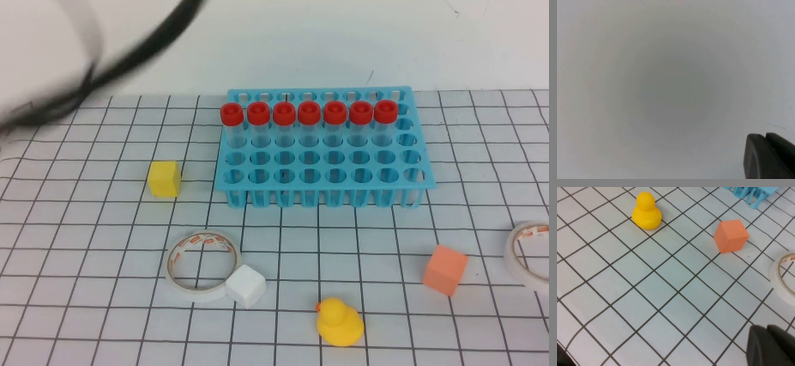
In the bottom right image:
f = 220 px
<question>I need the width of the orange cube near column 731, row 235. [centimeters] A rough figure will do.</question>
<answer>5 cm</answer>
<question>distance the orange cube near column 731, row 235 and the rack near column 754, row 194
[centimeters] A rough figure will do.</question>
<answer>16 cm</answer>
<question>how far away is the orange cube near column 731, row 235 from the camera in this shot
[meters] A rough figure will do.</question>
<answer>0.35 m</answer>
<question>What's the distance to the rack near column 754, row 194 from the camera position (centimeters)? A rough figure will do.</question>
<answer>45 cm</answer>
